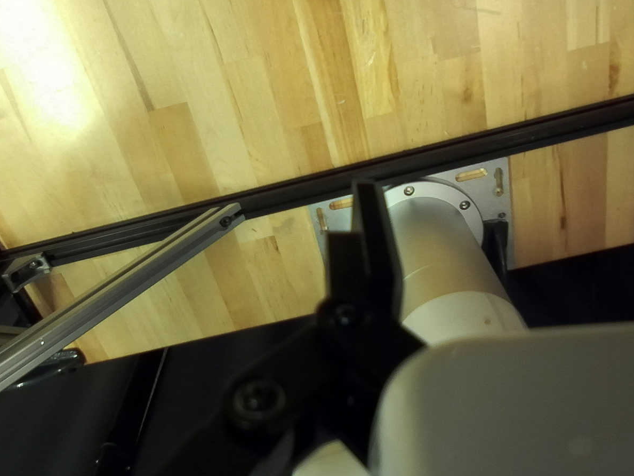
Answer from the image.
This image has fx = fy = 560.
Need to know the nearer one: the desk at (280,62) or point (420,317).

That's point (420,317).

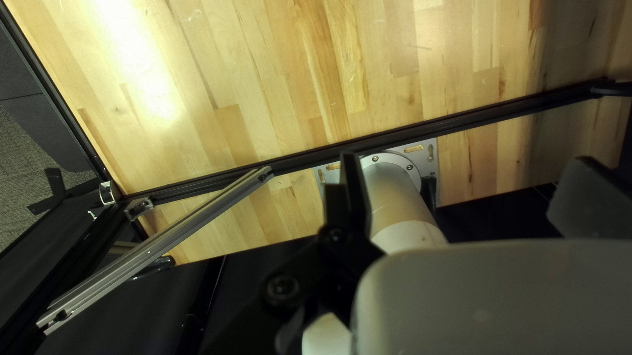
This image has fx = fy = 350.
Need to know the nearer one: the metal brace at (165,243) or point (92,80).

That's the metal brace at (165,243).

